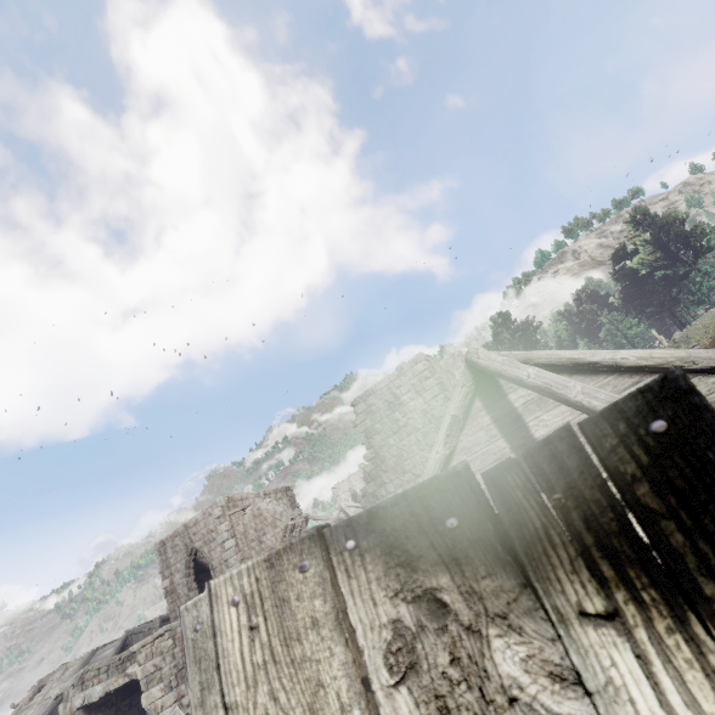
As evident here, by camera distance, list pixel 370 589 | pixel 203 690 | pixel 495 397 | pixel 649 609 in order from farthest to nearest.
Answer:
pixel 495 397
pixel 203 690
pixel 370 589
pixel 649 609

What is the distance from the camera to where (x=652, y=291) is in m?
41.7

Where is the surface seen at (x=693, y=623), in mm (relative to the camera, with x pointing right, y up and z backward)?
(332, -264, -399)

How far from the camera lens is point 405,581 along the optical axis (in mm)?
543

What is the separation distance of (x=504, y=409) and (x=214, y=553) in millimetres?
18289

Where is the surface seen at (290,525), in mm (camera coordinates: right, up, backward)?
(-3275, -8179, -18937)

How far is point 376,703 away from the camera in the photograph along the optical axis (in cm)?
51

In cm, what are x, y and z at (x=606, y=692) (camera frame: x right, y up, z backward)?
(25, -34, -41)

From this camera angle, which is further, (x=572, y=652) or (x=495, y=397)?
(x=495, y=397)

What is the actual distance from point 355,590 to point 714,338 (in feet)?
91.0

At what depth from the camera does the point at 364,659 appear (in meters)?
0.53

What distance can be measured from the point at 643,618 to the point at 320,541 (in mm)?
402

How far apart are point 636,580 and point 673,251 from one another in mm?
51172

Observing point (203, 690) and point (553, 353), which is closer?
point (203, 690)

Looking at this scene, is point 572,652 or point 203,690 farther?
point 203,690

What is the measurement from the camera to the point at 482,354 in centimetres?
838

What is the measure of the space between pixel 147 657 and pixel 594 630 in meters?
20.4

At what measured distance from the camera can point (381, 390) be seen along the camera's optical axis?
18.2 metres

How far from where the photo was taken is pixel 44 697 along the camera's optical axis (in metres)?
23.2

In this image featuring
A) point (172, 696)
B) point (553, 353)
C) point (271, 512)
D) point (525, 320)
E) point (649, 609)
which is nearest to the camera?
point (649, 609)

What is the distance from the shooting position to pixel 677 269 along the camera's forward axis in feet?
127

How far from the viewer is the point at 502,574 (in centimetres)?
50

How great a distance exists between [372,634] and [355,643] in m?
0.03
